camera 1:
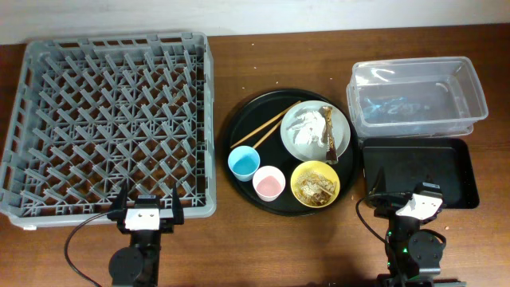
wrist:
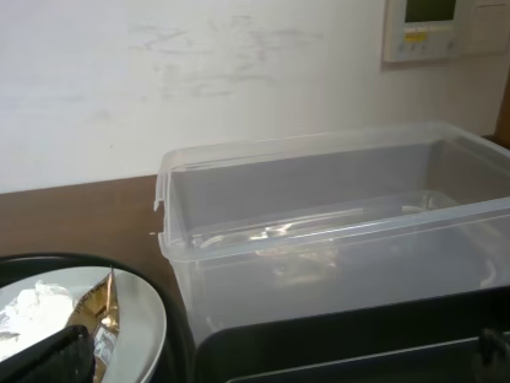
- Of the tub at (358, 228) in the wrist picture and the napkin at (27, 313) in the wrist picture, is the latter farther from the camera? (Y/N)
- Y.
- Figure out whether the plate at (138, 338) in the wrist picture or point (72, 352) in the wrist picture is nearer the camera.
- Point (72, 352) in the wrist picture.
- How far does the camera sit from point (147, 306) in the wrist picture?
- 0.335 metres.
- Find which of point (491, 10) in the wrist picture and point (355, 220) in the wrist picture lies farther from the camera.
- Point (491, 10) in the wrist picture.
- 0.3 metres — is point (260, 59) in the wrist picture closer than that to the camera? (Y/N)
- N.
